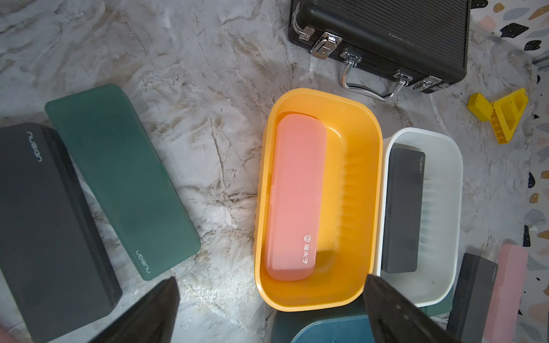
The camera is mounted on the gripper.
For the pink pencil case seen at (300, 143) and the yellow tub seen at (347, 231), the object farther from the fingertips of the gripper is the yellow tub.
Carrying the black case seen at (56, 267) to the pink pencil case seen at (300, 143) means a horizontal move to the right in the frame.
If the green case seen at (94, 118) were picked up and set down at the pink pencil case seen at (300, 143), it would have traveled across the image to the right.
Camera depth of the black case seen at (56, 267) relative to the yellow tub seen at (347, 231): closer.
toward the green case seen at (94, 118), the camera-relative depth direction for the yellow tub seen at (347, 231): closer
